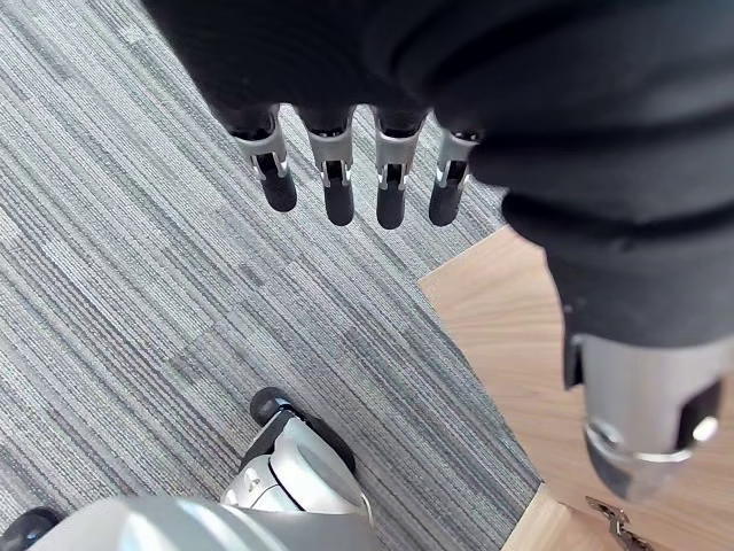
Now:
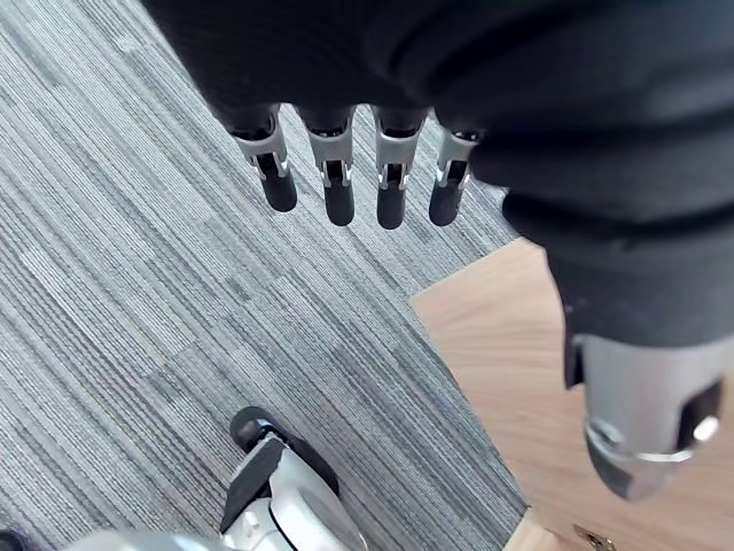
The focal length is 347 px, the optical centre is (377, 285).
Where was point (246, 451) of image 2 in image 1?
[262, 426]
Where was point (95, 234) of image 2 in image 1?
[112, 225]
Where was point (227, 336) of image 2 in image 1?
[243, 321]
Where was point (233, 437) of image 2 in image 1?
[253, 417]
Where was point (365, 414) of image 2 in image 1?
[378, 394]
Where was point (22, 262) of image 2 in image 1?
[44, 253]
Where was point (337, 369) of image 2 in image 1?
[350, 350]
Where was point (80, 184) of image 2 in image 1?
[95, 176]
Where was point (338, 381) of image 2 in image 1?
[352, 362]
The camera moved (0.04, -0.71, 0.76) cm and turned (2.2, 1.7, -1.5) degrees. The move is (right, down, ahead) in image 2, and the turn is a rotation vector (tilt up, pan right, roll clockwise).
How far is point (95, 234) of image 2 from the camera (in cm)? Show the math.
In image 1: (112, 225)
Lens distortion: small
Corrected for the turn = (112, 225) rotated by (-2.2, -1.7, 1.5) degrees = (99, 230)
Parallax in x = 99 - 95 = 4 px, too small to triangulate
Depth ~ 52.1 cm
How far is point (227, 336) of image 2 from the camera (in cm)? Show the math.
In image 1: (243, 321)
Lens distortion: small
Corrected for the turn = (243, 321) rotated by (-2.2, -1.7, 1.5) degrees = (229, 331)
Parallax in y = 331 - 336 = -5 px, too small to triangulate
Depth ~ 54.4 cm
